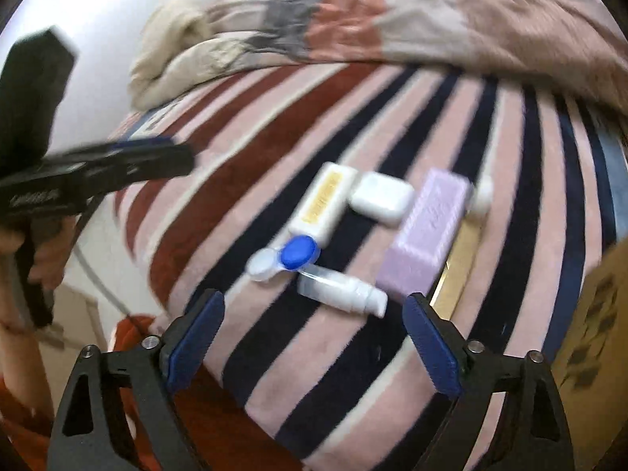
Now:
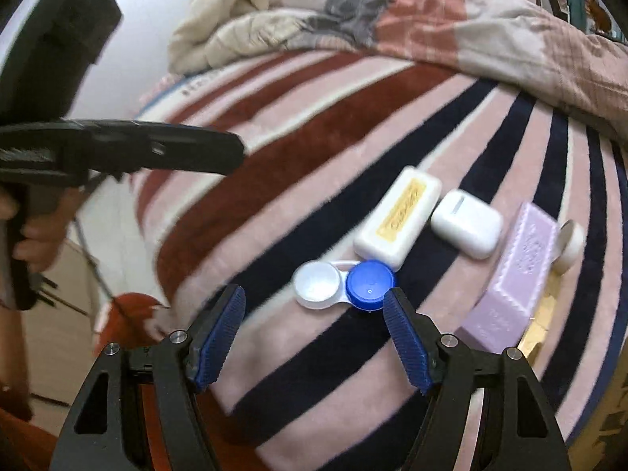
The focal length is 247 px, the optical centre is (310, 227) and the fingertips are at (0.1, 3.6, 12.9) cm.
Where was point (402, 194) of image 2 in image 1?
[321, 185]
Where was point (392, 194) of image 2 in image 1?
[313, 187]
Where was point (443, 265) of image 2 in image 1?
[361, 235]
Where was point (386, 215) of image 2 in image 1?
[309, 204]
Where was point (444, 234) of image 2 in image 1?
[362, 211]
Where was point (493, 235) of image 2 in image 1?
[402, 203]
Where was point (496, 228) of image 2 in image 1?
[405, 197]
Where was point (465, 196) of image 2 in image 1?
[376, 177]
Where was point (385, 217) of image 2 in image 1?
[308, 206]
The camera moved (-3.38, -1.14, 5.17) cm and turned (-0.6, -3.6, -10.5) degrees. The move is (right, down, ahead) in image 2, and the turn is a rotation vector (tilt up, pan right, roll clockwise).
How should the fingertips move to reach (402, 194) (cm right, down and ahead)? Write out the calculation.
In image 1: (321, 185)
Lens distortion: too large to triangulate
Depth by eye ≈ 16.4 cm
Right of the camera ≈ 6.4 cm
Down from the camera ≈ -2.3 cm
From the fingertips = (right, down, depth) - fingertips = (6.4, -2.3, 16.4) - (0.1, 3.6, 12.9) = (6.3, -5.9, 3.5) cm
Between the fingers? no
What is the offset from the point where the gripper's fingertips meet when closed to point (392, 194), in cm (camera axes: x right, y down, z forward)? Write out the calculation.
In image 1: (313, 187)
Lens distortion: small
Without the rotation = (313, 187) rotated by (0.6, 3.6, 10.5) degrees = (336, 187)
Shift in x = 336 - 392 = -56 px
Pixels from centre = 336 - 310 = 26 px
Depth = (focal length · move right - pixels from centre · move ahead) / shift = (247 · (-3.38) - 26 · 5.17) / (-56) = (-834.86 - 134.42) / (-56) = -969.28 / (-56) = 17.3 cm
Right of the camera ≈ 6.0 cm
Down from the camera ≈ -2.4 cm
From the fingertips = (right, down, depth) - fingertips = (6.0, -2.4, 17.3) - (0.1, 3.6, 12.9) = (5.9, -6.0, 4.4) cm
Between the fingers? no
